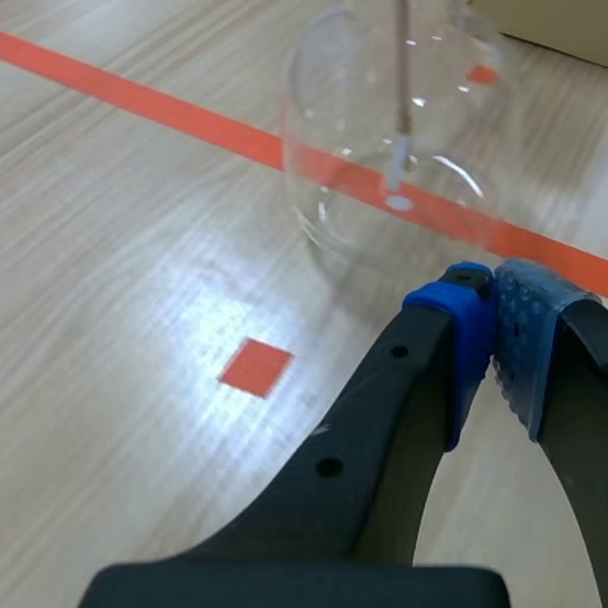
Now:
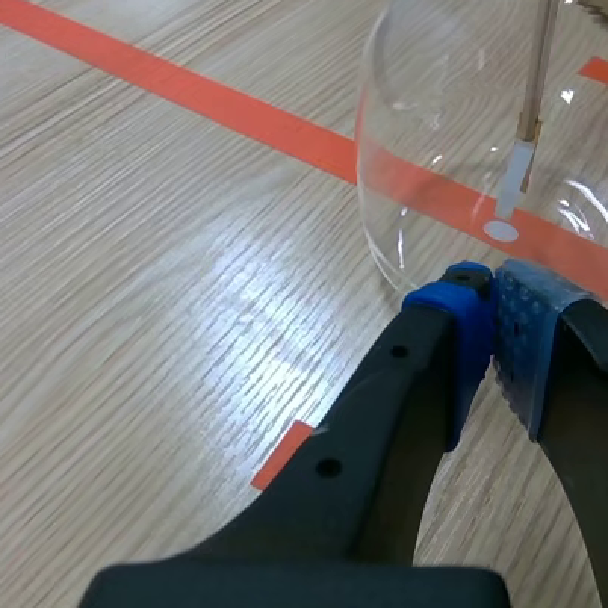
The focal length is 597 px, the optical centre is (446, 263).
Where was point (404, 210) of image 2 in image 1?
[324, 190]
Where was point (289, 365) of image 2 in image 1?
[241, 302]
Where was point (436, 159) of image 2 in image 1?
[345, 151]
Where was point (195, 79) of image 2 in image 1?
[156, 95]
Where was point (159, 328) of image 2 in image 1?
[142, 283]
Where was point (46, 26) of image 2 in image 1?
[24, 54]
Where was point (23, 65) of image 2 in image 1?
[10, 88]
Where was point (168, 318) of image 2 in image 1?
[149, 275]
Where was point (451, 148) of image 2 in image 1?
[358, 143]
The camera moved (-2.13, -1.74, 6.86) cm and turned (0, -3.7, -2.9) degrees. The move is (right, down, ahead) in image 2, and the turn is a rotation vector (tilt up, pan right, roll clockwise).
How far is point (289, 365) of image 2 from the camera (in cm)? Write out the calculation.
Match in image 1: (241, 302)
Lens distortion: small
Without the rotation = (241, 302) rotated by (0, 3.7, 2.9) degrees = (282, 292)
Parallax in y = 292 − 365 = -73 px
Pixels from centre = 292 − 263 = 29 px
Depth = (focal length × move down − pixels from centre × move ahead) ÷ parallax = (597 × (-1.74) − 29 × 6.86) ÷ (-73) = (-1038.78 − 198.94) ÷ (-73) = -1237.72 ÷ (-73) = 17.0 cm
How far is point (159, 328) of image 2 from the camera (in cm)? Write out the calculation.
Match in image 1: (142, 283)
Lens distortion: small
Without the rotation = (142, 283) rotated by (0, 3.7, 2.9) degrees = (188, 268)
Parallax in y = 268 − 328 = -60 px
Pixels from centre = 268 − 263 = 5 px
Depth = (focal length × move down − pixels from centre × move ahead) ÷ parallax = (597 × (-1.74) − 5 × 6.86) ÷ (-60) = (-1038.78 − 34.3) ÷ (-60) = -1073.08 ÷ (-60) = 17.9 cm
